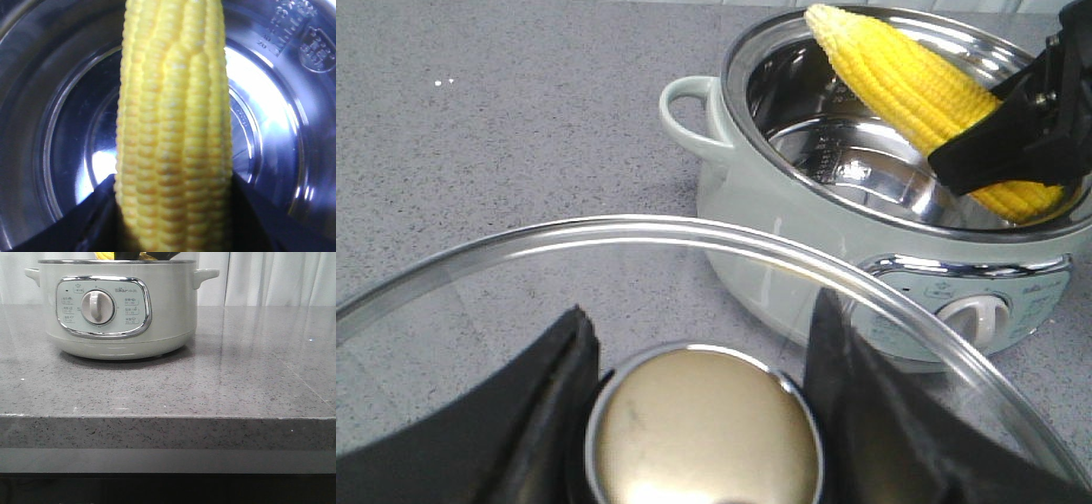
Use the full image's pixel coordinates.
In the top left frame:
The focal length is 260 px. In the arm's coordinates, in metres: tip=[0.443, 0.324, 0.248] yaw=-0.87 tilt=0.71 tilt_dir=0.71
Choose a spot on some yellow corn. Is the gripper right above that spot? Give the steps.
Yellow corn: at (173, 132)
Going straight down, the gripper lands at: (172, 191)
Error right in the image ≈ 0.002 m
Error up in the image ≈ 0.014 m
Image right, in the arm's axes = (cos(yaw), sin(yaw)) = (cos(-0.87), sin(-0.87)) = (0.645, -0.764)
Image up, in the arm's axes = (-sin(yaw), cos(yaw)) = (0.764, 0.645)
Move = error right · image right + error up · image up = 0.002 · (0.645, -0.764) + 0.014 · (0.764, 0.645) = (0.012, 0.008) m
Target = tip + move = (0.443, 0.324) + (0.012, 0.008) = (0.455, 0.332) m
Distance to move = √(0.012² + 0.008²) = 0.014 m
Lined up (within 0.02 m)? 0.014 < 0.02, so yes
